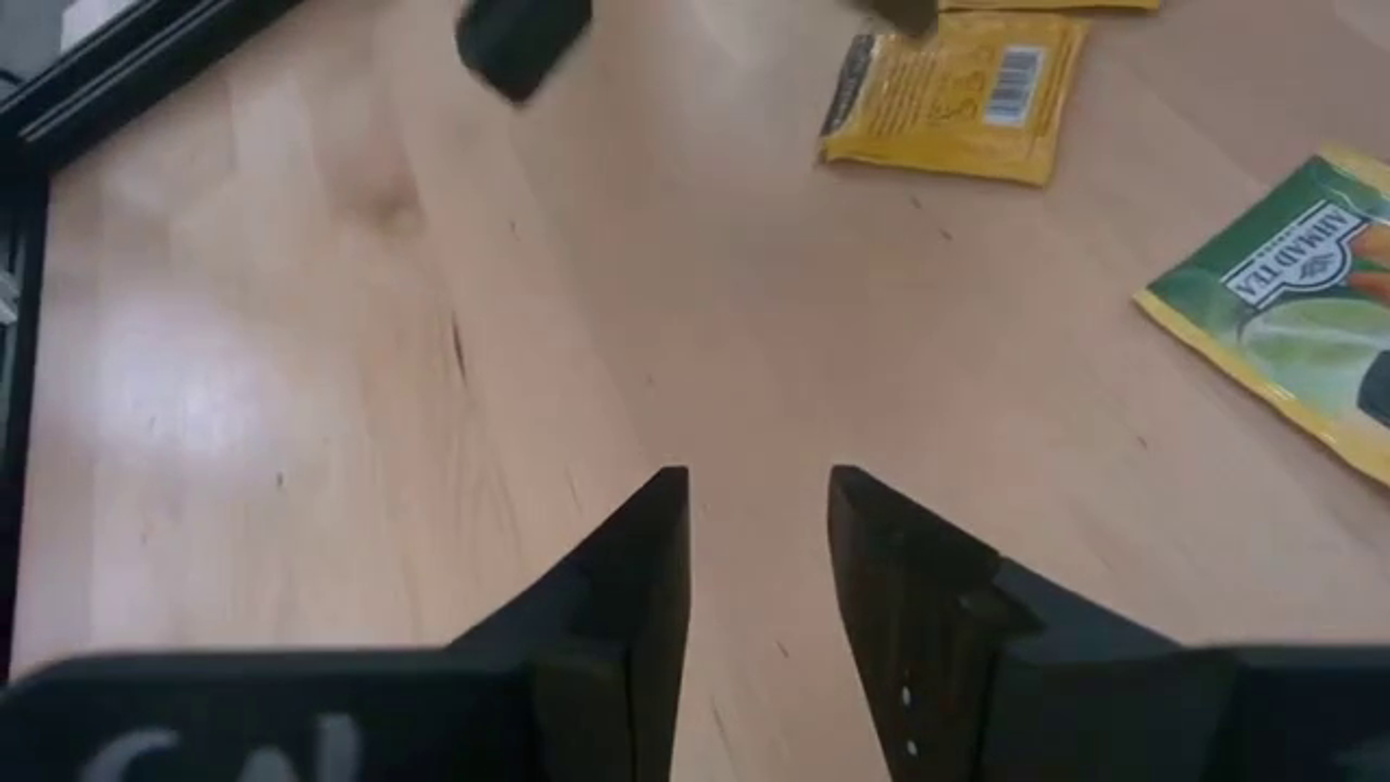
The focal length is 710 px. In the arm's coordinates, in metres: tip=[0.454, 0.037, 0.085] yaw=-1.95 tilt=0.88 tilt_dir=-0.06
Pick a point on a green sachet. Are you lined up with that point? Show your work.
Green sachet: at (1304, 307)
Where the gripper would land if lowered vertically: (851, 603)
Error right in the picture ~ 0.117 m
Error up in the picture ~ 0.063 m
Picture right, in the arm's axes = (cos(yaw), sin(yaw)) = (cos(-1.95), sin(-1.95)) = (-0.370, -0.929)
Picture up, in the arm's axes = (-sin(yaw), cos(yaw)) = (0.929, -0.370)
Move = error right * picture right + error up * picture up = 0.117 * (-0.370, -0.929) + 0.063 * (0.929, -0.370) = (0.015, -0.132) m
New position = tip + move = (0.454, 0.037) + (0.015, -0.132) = (0.469, -0.095) m
Distance to move = sqrt(0.015**2 + (-0.132)**2) = 0.133 m
Lined up (within 0.02 m)? 0.133 >= 0.02, so no
